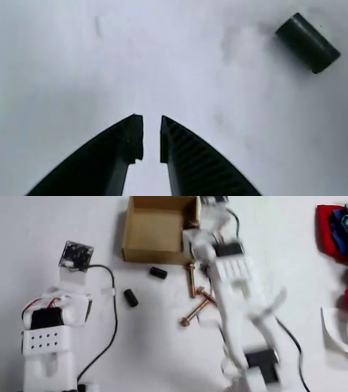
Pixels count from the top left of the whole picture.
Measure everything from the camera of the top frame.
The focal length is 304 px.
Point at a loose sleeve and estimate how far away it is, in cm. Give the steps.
Pixel: (308, 42)
Edge pixels: (285, 22), (328, 65)
Apparent size = sqrt((328 - 285)^2 + (65 - 22)^2) = 61 px
Real size: about 3.4 cm
Distance = focal length * real size / apparent size = 304 * 3.4 / 61 = 16.9 cm
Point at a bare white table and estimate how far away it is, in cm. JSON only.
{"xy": [43, 20], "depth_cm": 22.8}
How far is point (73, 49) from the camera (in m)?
0.22
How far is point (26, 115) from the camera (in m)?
0.22
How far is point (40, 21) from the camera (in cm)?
22.8
